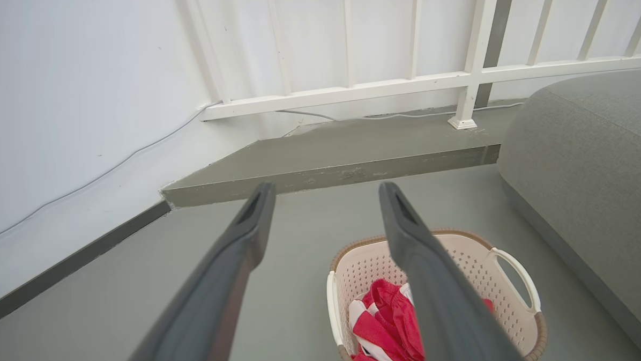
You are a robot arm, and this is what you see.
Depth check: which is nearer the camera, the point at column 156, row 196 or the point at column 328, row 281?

When the point at column 156, row 196 and the point at column 328, row 281 are compared by distance to the camera, the closer is the point at column 328, row 281.

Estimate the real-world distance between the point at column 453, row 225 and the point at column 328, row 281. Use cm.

In the real scene, the point at column 453, row 225 and the point at column 328, row 281 are separated by 38.5 centimetres, point to point.

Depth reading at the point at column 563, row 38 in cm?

From the look of it, the point at column 563, row 38 is 75.1 centimetres from the camera.

